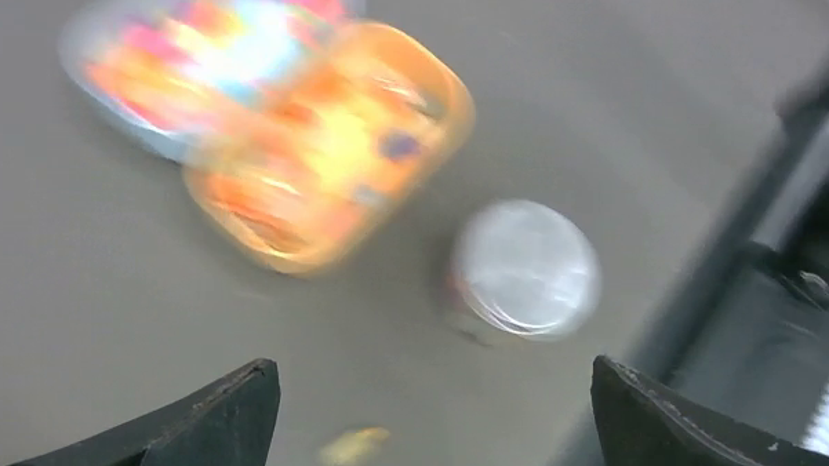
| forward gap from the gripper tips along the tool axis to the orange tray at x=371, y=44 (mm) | 313 |
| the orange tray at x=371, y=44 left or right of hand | left |
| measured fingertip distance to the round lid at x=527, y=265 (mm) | 193 |
